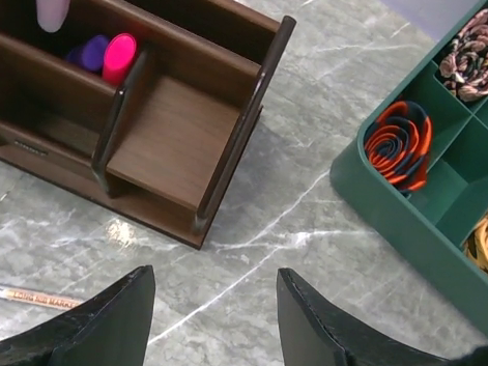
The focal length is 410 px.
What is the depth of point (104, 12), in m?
0.252
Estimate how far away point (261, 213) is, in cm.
37.2
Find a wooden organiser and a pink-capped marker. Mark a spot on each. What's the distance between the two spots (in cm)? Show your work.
Wooden organiser: pixel (149, 147), depth ≈ 27.6 cm
Pink-capped marker: pixel (121, 51), depth ≈ 25.1 cm
Difference in the image plane ≈ 5.7 cm
Depth difference = 27.6 - 25.1 = 2.5 cm
Distance = sqrt(difference in the image plane^2 + depth difference^2) = sqrt(5.7^2 + 2.5^2) = 6.2 cm
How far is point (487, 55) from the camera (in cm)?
38.6
